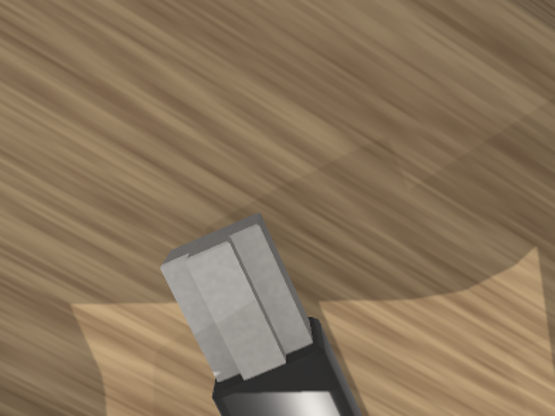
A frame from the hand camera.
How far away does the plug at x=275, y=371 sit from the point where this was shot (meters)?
0.066m

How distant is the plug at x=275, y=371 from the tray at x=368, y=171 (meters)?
0.026m

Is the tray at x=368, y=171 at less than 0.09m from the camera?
Yes

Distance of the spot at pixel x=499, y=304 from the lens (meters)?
0.077m

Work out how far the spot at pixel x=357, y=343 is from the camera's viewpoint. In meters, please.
0.077m

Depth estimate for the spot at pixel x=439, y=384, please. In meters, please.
0.079m

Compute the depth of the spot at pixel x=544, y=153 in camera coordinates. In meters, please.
0.073m

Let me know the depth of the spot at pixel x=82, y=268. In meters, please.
0.075m

